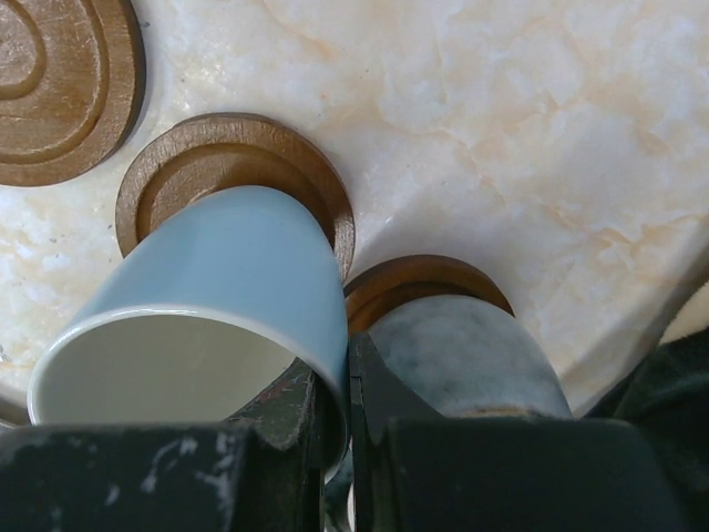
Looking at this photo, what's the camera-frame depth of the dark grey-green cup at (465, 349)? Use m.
0.166 metres

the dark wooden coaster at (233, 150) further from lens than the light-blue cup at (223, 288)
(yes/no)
Yes

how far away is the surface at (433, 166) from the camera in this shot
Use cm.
20.3 centimetres

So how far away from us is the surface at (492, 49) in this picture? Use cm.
18.2 centimetres

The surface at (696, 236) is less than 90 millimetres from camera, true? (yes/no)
No

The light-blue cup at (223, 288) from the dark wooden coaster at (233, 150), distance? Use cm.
10.3 centimetres

